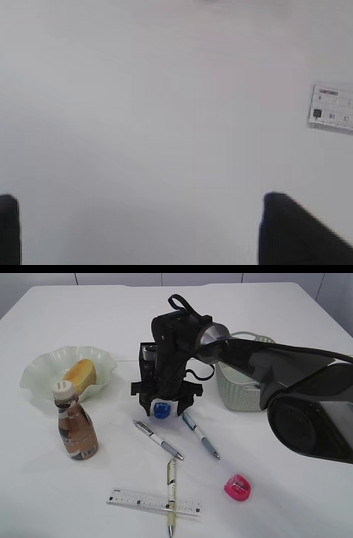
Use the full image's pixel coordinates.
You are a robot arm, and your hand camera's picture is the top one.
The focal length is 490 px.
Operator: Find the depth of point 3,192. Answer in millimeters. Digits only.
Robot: 288
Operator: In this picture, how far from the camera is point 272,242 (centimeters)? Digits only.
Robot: 11.4
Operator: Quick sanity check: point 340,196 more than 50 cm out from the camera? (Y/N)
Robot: N
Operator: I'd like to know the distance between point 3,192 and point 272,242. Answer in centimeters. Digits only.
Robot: 21.3
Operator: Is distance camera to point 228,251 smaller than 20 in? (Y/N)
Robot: Y
